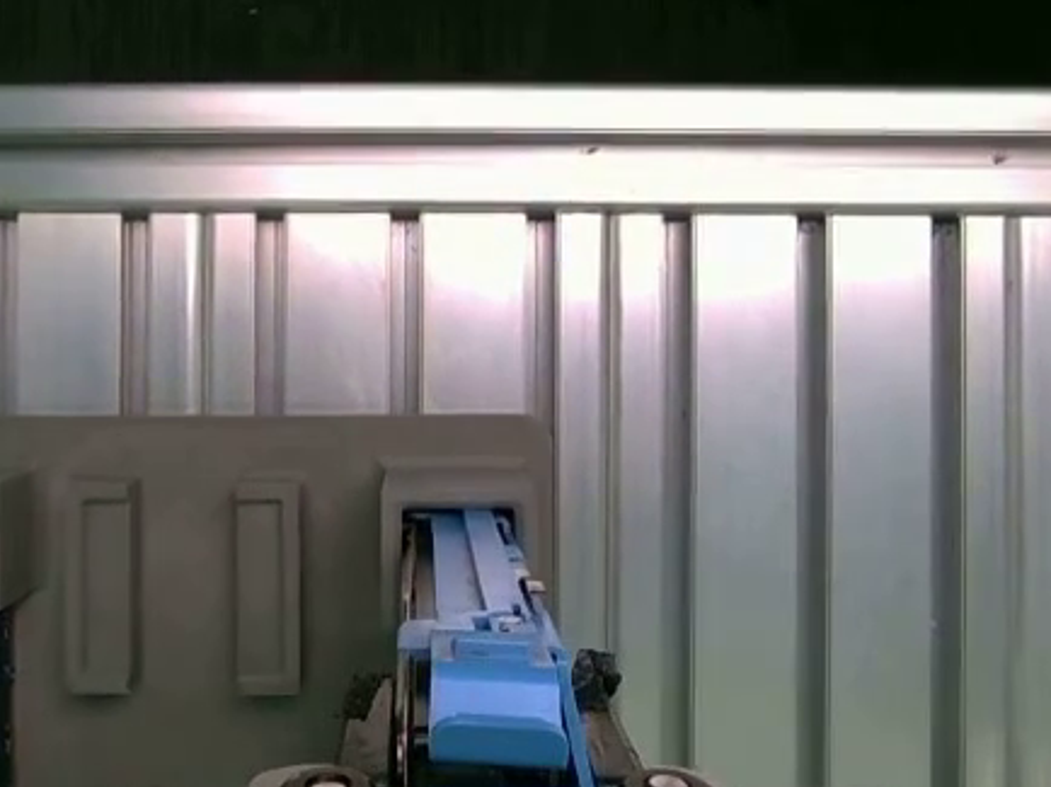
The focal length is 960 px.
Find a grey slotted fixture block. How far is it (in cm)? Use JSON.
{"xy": [267, 541], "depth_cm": 26.4}
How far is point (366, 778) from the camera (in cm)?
11.3
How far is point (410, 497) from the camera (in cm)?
24.3
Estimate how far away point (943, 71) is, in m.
1.07
